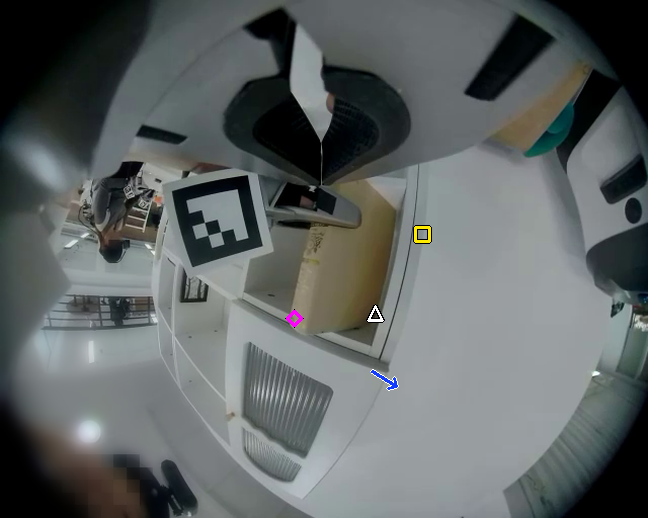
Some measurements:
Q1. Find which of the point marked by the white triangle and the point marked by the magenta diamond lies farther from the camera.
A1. the point marked by the white triangle

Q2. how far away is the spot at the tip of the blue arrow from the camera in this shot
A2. 18.0 centimetres

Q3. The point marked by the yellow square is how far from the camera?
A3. 18.0 centimetres

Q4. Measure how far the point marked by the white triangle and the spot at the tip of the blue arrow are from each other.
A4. 12.7 centimetres

